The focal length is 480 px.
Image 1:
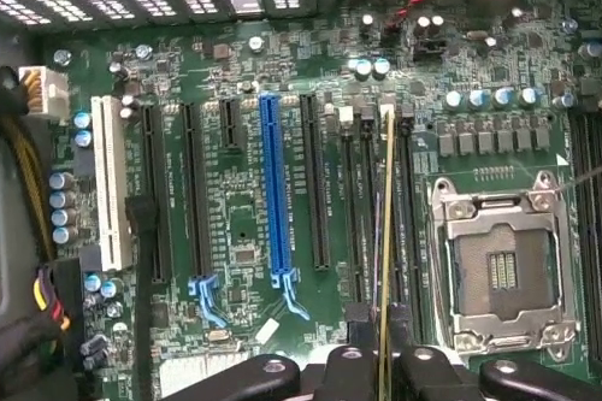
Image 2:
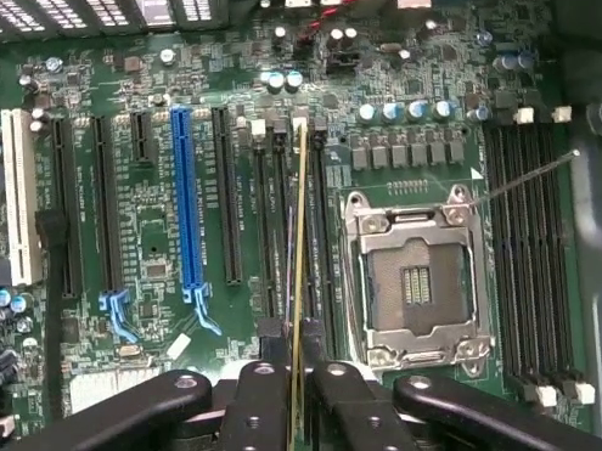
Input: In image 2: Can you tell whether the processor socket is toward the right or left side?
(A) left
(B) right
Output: (B)
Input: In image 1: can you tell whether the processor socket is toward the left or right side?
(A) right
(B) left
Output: (A)
